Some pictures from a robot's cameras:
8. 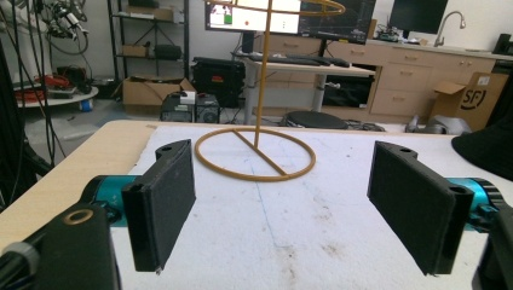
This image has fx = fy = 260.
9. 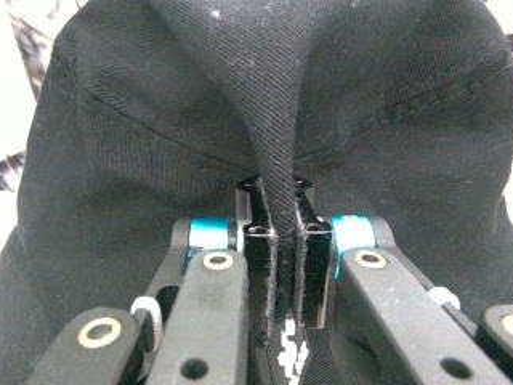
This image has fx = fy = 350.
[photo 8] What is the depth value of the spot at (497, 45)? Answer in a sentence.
The spot at (497, 45) appears at a camera distance of 3.14 meters.
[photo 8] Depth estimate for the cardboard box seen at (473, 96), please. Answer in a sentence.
Seen from the camera, the cardboard box seen at (473, 96) lies at a depth of 2.54 meters.
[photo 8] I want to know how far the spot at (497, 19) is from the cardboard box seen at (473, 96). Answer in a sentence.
The vector from the spot at (497, 19) to the cardboard box seen at (473, 96) has a length of 1.30 meters.
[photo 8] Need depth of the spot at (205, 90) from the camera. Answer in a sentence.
The spot at (205, 90) lies at roughly 2.67 meters from the camera.
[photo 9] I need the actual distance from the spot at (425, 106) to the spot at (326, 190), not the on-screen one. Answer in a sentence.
Measured point to point, the spot at (425, 106) and the spot at (326, 190) are 0.04 meters apart.
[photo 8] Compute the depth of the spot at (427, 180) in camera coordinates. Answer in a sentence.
Seen from the camera, the spot at (427, 180) lies at a depth of 0.07 meters.
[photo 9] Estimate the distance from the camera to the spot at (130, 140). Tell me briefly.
The depth of the spot at (130, 140) is 0.09 meters.
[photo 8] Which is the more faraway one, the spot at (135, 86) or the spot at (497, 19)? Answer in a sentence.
Between the spot at (135, 86) and the spot at (497, 19), the object deeper in the scene is the spot at (497, 19).
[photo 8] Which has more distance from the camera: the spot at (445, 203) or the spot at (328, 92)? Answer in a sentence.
Of the spot at (328, 92) and the spot at (445, 203), the one with the larger depth is the spot at (328, 92).
